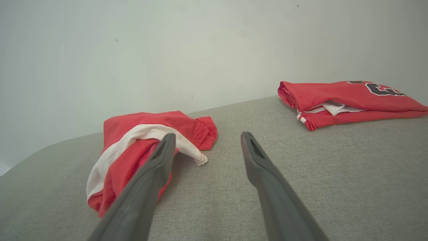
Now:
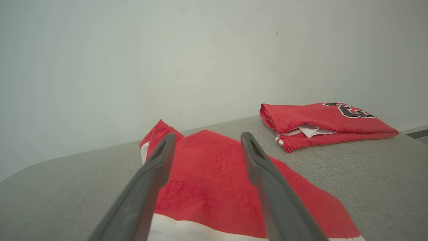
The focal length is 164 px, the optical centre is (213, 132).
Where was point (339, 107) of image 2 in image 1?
[367, 85]
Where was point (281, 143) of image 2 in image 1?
[304, 121]
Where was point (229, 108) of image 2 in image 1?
[243, 90]
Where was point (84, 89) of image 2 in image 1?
[96, 69]
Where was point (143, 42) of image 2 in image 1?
[154, 18]
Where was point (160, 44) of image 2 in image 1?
[172, 20]
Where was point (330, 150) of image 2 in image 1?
[357, 128]
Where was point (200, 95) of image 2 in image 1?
[212, 75]
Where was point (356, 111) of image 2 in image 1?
[385, 89]
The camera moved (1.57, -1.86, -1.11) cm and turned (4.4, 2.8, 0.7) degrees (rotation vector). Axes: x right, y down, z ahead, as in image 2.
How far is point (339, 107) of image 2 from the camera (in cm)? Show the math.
Same point in image 1: (367, 85)
Lens distortion: too large to triangulate
Depth by eye ≈ 32.9 cm
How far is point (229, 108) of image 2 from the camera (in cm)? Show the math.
Same point in image 1: (243, 90)
Lens distortion: small
With the camera's turn undone = (243, 90) rotated by (-4.4, -2.8, -0.7) degrees = (234, 103)
Disparity in x = 234 - 229 = 5 px, too small to triangulate
Depth by eye ≈ 61.4 cm
